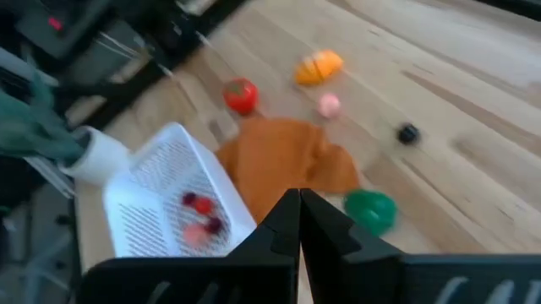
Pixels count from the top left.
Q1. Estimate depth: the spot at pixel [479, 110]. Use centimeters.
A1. 30.8 centimeters

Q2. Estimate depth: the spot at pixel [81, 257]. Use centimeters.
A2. 47.6 centimeters

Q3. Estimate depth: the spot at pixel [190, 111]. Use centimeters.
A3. 52.5 centimeters

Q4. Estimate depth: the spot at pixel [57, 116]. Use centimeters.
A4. 44.2 centimeters

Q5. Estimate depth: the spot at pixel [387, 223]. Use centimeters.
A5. 26.9 centimeters

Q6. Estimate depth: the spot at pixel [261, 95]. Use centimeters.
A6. 46.3 centimeters

